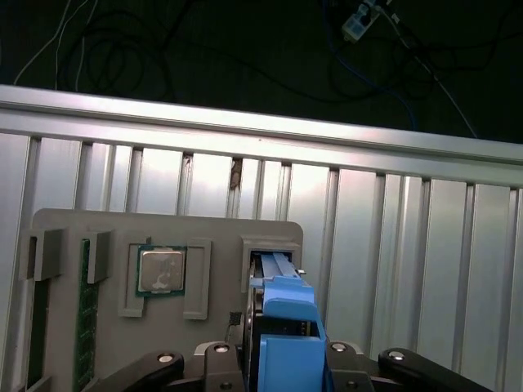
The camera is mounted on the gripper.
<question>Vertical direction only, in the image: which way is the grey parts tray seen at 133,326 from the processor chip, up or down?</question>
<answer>Down.</answer>
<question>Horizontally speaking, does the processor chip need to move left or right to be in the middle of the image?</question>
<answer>Right.</answer>
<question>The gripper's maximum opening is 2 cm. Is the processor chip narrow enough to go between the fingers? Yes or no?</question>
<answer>No.</answer>
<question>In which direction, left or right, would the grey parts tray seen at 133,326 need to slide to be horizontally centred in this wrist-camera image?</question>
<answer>Right.</answer>
